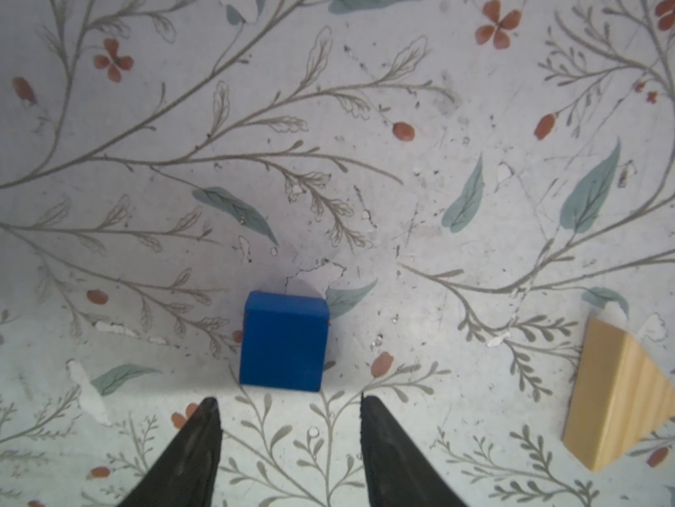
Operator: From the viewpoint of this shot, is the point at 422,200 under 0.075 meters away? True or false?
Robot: false
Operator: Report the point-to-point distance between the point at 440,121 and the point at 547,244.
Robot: 0.061 meters
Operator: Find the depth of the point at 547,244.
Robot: 0.121 meters
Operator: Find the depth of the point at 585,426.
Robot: 0.132 meters
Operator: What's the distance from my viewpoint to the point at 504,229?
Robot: 0.118 meters
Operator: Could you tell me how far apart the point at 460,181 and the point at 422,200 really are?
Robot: 0.015 meters
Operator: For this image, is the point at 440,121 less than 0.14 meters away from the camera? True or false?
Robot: true
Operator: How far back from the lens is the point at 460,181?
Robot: 0.111 meters
